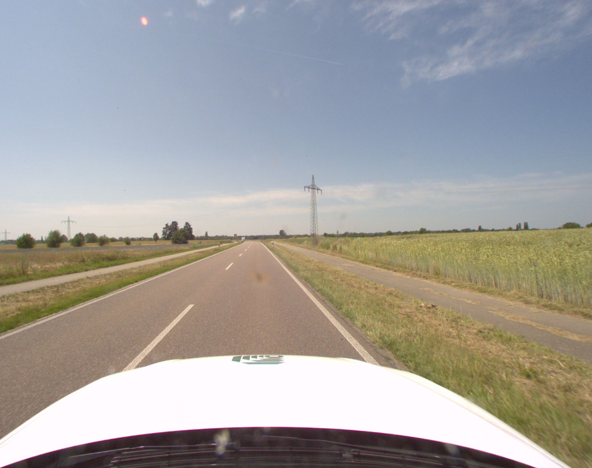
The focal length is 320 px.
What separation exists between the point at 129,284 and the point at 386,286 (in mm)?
9150

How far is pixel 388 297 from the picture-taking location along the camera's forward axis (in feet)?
29.1

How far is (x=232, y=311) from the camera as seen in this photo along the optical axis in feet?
21.3

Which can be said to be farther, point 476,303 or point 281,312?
point 476,303

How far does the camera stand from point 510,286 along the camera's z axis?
1117 cm

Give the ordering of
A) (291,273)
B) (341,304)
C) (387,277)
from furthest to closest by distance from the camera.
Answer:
(387,277) → (291,273) → (341,304)

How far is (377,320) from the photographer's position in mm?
5563

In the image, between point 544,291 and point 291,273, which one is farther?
point 291,273

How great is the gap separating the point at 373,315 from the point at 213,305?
3460 mm

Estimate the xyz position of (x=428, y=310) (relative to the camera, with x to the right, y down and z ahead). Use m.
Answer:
(2.93, 1.72, 7.66)

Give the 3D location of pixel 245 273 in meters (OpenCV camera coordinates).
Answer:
(-2.25, 1.68, 13.31)

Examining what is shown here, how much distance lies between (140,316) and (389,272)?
1307 centimetres

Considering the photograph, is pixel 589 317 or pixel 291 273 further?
pixel 291 273

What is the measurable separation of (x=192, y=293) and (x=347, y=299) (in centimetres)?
423

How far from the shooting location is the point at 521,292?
10396 mm

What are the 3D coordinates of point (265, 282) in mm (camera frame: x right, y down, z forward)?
(-1085, 1626, 10579)

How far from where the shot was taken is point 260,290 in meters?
9.17

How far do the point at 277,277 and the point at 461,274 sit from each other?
7338 millimetres

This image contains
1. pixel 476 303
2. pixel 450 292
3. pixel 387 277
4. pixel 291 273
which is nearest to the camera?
pixel 476 303

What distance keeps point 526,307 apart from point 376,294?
3495mm

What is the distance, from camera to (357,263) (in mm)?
22052

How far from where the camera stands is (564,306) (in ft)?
27.6

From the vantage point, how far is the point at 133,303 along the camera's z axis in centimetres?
724
